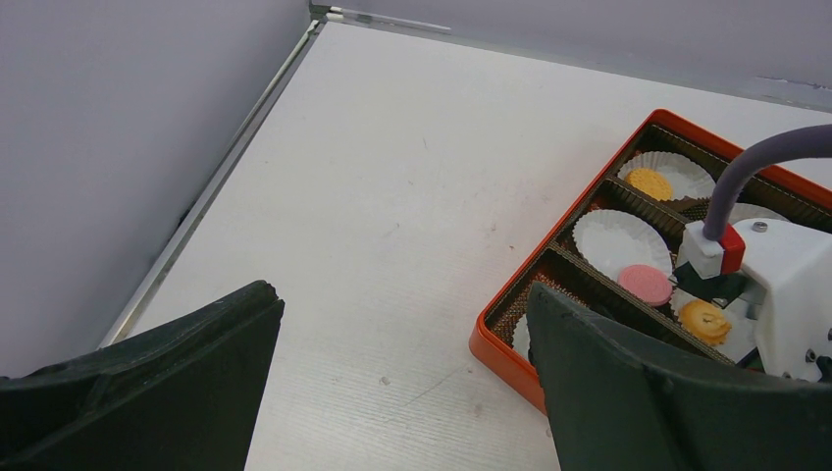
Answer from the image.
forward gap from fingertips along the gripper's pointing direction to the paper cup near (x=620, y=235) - 0.185 m
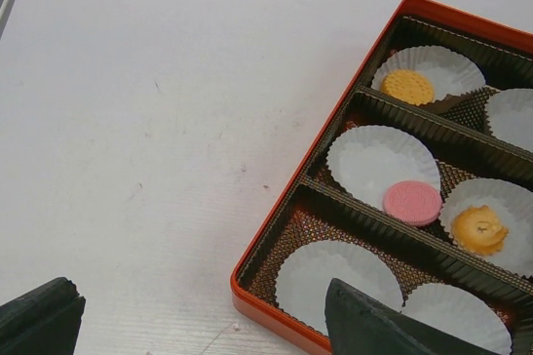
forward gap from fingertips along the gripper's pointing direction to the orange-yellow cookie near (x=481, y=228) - 0.142 m
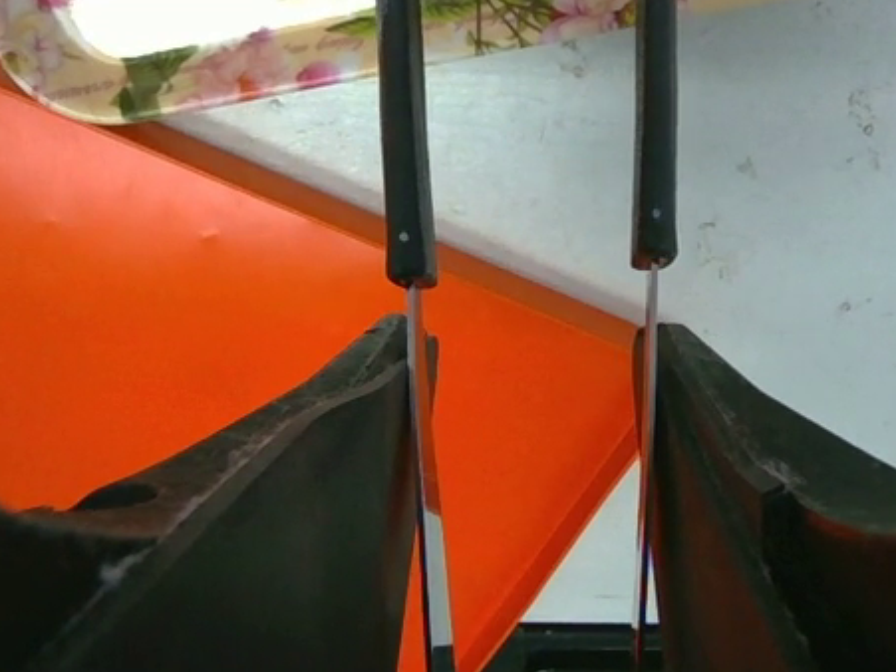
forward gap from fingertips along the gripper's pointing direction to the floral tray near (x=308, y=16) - 0.095 m
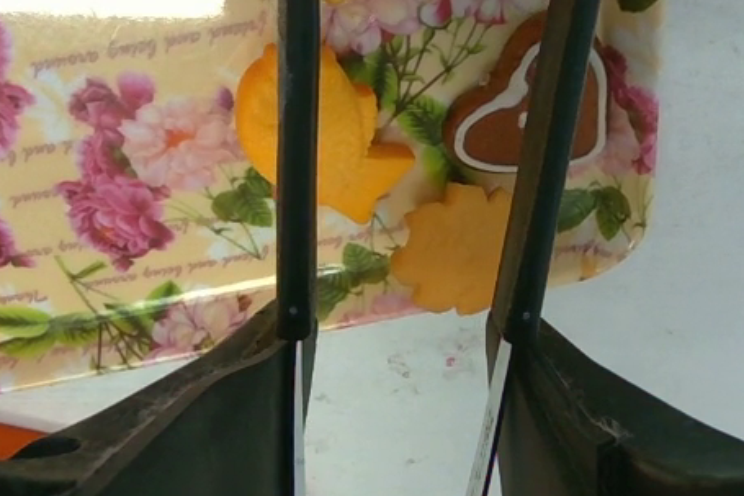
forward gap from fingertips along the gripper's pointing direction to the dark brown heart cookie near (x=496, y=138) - 0.064 m
